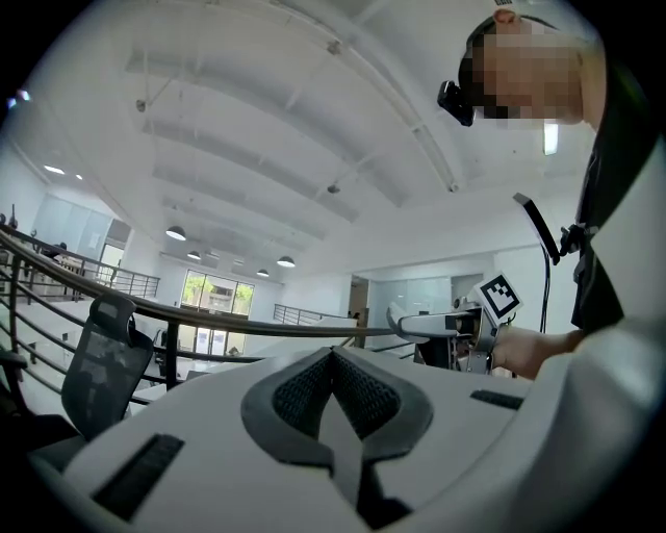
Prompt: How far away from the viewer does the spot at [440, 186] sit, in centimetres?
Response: 269.5

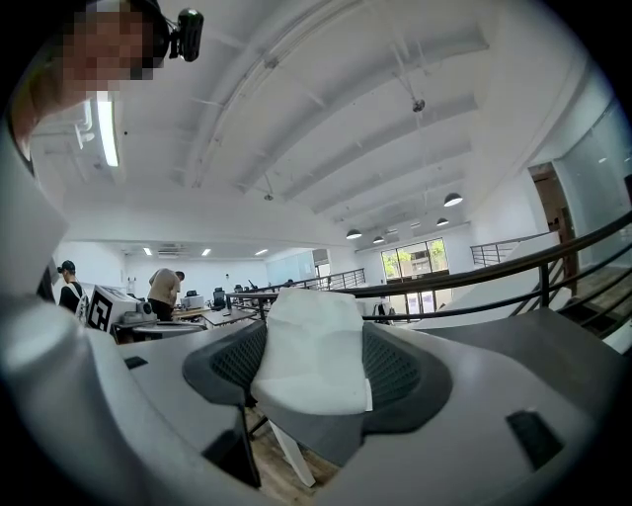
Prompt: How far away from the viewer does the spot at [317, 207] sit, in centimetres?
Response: 585.5

